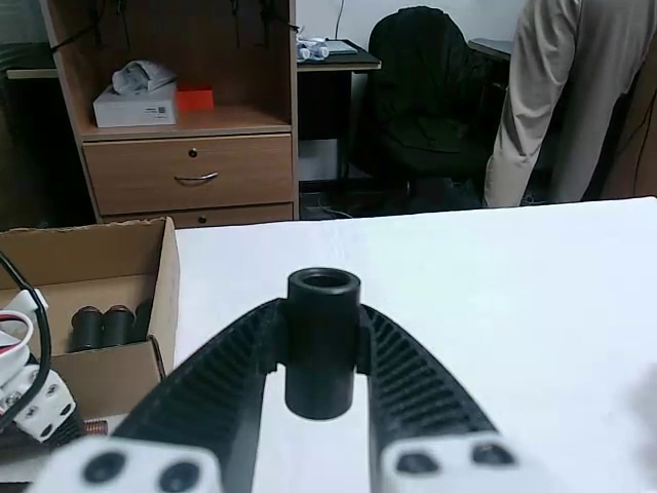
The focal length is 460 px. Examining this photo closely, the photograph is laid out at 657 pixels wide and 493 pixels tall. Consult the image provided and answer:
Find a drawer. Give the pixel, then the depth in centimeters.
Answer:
(190, 171), 96.8 centimeters

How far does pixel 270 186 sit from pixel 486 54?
834 mm

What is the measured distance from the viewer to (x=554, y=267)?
14.70 inches

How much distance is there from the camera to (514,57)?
3.984ft

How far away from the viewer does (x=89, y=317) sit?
0.967ft

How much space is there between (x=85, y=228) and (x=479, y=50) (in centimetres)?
136.8

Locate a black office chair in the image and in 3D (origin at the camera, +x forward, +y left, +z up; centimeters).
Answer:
[431,92], at (138.9, -31.8, 44.1)

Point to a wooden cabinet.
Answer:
[176, 62]

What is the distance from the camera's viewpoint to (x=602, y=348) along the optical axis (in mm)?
298

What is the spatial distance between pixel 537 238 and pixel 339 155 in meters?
1.203

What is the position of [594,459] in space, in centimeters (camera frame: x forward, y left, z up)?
(23.3, -13.6, -11.0)

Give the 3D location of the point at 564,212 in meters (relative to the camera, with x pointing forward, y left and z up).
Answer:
(0.452, -0.232, 0.028)

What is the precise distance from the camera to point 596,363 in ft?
0.944

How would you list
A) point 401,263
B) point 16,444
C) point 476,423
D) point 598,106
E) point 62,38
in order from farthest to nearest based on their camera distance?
point 598,106 > point 62,38 > point 401,263 > point 16,444 > point 476,423

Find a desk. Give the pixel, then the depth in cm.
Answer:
(339, 64), 119.1 cm

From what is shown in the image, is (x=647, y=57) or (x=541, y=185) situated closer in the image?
(x=647, y=57)

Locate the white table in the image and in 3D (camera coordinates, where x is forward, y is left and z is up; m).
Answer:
(534, 267), at (0.374, -0.168, -0.021)

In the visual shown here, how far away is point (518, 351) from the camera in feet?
0.971

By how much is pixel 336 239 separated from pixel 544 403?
0.682ft

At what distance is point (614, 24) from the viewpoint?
110.9cm

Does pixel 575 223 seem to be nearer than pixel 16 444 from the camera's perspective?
No

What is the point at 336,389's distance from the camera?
0.132 m
